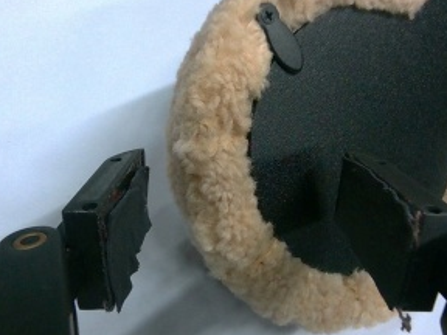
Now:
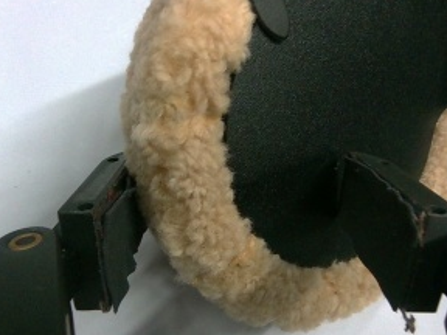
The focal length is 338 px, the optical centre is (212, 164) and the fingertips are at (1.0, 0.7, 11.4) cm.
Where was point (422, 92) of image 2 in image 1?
[439, 113]
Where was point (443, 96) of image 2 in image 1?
out of view
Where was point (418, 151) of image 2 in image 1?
[438, 168]
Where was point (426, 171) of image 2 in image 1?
out of view
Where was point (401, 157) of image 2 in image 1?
[420, 174]
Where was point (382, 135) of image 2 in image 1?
[398, 153]
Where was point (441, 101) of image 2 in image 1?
out of view
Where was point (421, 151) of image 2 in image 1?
[441, 169]
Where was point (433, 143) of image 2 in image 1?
out of view
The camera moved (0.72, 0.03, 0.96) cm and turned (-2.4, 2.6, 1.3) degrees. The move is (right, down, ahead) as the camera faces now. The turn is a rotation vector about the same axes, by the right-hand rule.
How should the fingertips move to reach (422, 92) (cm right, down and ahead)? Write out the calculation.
In image 1: (439, 113)
Lens distortion: small
Without the rotation = (439, 113) rotated by (2.4, -2.6, -1.3) degrees = (418, 95)
Parallax in x = 418 − 422 = -4 px, too small to triangulate
Depth ≈ 12.8 cm
Right of the camera = (x − centre x) × depth / focal length = (422 − 212) × 12.8 / 338 = 8.0 cm
Down from the camera = (y − centre y) × depth / focal length = (92 − 164) × 12.8 / 338 = -2.7 cm
Offset = (right, down, depth) − fingertips = (8.0, -2.7, 12.8) − (1.0, 0.7, 11.4) = (7.0, -3.4, 1.4) cm
Between the fingers? no
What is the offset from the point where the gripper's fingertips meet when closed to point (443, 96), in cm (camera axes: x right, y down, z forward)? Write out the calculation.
In image 1: out of view, so can't triangulate
Depth ≈ 13.5 cm
Right of the camera = (x − centre x) × depth / focal length = (443 − 212) × 13.5 / 338 = 9.2 cm
Down from the camera = (y − centre y) × depth / focal length = (96 − 164) × 13.5 / 338 = -2.7 cm
Offset = (right, down, depth) − fingertips = (9.2, -2.7, 13.5) − (1.0, 0.7, 11.4) = (8.2, -3.4, 2.1) cm
Between the fingers? no
